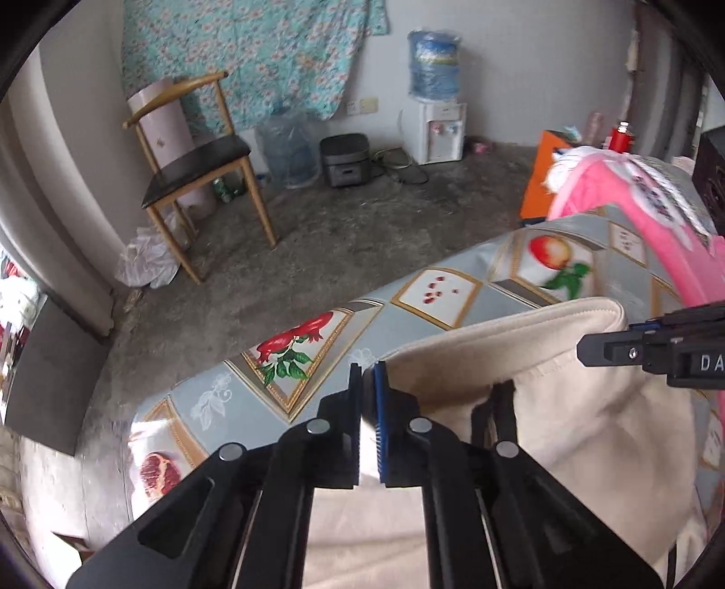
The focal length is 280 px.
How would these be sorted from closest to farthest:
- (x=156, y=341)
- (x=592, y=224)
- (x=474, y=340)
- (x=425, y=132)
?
(x=474, y=340), (x=592, y=224), (x=156, y=341), (x=425, y=132)

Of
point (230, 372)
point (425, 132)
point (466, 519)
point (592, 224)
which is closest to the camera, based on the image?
point (466, 519)

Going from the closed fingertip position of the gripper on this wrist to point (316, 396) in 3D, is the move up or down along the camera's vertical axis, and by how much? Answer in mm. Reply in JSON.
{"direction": "down", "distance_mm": 35}

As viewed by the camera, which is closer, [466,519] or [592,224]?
[466,519]

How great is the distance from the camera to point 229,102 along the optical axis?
1.005 metres

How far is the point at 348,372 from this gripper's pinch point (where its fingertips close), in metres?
0.084

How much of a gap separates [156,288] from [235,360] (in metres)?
1.094

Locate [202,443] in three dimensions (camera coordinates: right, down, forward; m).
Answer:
(-0.135, 0.116, 0.186)

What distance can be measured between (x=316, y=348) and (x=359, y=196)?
41.72 inches

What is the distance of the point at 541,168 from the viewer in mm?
774

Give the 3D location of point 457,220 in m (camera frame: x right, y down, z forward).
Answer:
(0.371, -0.330, 1.014)

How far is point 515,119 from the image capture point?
51.48 inches

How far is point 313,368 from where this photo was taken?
21.7 cm

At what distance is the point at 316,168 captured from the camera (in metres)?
1.270

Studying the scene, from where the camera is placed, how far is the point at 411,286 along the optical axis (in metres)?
0.254

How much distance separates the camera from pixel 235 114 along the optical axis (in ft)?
3.475

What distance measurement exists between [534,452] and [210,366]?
84.9 centimetres

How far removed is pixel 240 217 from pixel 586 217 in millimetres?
1306

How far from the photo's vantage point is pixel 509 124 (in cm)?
134.1

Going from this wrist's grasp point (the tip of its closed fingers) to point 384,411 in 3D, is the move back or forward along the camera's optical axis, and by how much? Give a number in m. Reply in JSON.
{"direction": "back", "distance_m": 0.043}

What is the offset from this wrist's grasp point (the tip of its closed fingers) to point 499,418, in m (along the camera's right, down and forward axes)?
(0.091, 0.041, 0.029)

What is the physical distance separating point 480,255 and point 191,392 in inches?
12.35

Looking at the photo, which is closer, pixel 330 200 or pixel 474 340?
pixel 474 340

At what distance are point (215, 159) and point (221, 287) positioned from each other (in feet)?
1.509

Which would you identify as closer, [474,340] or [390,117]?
[474,340]

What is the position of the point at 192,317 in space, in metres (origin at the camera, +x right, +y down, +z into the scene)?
(-0.612, 0.044, 0.872)

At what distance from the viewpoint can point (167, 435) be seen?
0.189 meters
